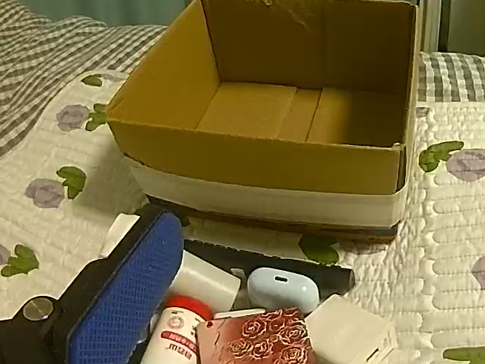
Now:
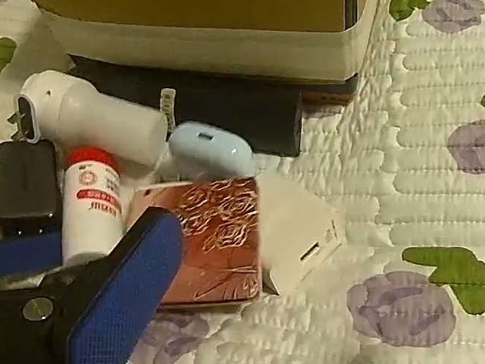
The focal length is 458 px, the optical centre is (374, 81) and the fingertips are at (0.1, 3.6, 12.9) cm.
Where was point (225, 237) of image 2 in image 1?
[290, 358]
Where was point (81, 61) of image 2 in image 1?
[158, 201]
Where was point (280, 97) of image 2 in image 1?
[336, 238]
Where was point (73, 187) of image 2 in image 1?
[160, 328]
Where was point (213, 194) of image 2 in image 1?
[269, 324]
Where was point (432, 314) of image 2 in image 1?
out of view
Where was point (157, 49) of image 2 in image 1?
[231, 201]
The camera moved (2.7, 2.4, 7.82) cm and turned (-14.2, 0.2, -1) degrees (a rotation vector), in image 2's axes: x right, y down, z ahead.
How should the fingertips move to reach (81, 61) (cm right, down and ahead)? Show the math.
Match in image 1: (158, 201)
Lens distortion: too large to triangulate
Depth ≈ 27.7 cm
Right of the camera ≈ -20.8 cm
Down from the camera ≈ -1.4 cm
From the fingertips = (right, down, depth) - fingertips = (-20.8, -1.4, 27.7) - (0.1, 3.6, 12.9) = (-20.9, -5.0, 14.8) cm
Is that point where the fingertips would close? no
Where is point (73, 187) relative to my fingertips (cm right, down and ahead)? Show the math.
Match in image 1: (160, 328)
Lens distortion: too large to triangulate
Depth ≈ 20.5 cm
Right of the camera ≈ -16.4 cm
Down from the camera ≈ 5.8 cm
From the fingertips = (right, down, depth) - fingertips = (-16.4, 5.8, 20.5) - (0.1, 3.6, 12.9) = (-16.5, 2.2, 7.6) cm
Is that point where the fingertips would close? no
